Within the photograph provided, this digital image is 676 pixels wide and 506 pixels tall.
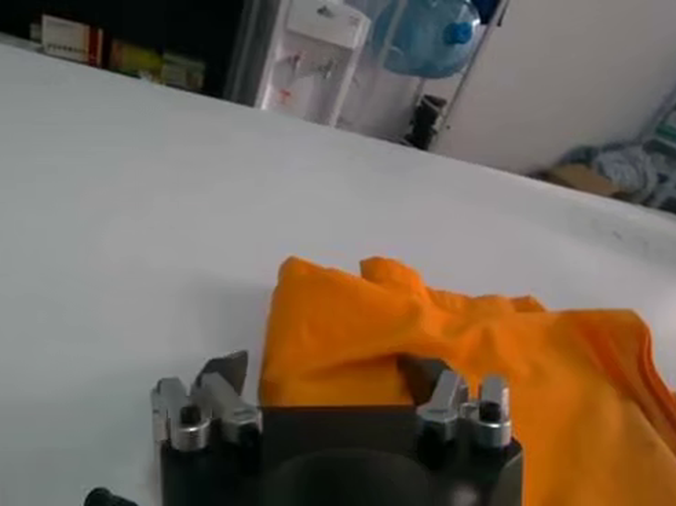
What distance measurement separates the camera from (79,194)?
291 millimetres

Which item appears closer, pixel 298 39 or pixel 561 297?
pixel 561 297

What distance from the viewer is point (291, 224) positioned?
1.179 feet

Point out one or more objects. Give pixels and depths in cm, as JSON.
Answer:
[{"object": "T-shirt", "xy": [479, 358], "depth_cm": 29.0}]

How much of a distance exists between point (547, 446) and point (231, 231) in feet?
0.787

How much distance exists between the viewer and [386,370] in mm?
262

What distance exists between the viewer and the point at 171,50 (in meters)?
1.576

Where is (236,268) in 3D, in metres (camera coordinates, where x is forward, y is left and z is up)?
(0.287, 0.066, -0.010)

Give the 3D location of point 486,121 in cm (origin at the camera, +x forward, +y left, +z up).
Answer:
(218.6, -68.6, 61.2)

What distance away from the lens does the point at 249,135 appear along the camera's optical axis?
0.483 metres

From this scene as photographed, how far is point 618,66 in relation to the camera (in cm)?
220.7

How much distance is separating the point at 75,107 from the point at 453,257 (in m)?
0.367

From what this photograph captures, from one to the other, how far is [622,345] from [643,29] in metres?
2.386

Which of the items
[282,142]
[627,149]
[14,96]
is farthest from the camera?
[627,149]

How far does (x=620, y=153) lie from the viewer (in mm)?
2401

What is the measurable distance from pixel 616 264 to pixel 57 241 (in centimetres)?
57.4

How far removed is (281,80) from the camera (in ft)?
4.762

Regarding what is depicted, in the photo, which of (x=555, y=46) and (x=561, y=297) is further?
(x=555, y=46)
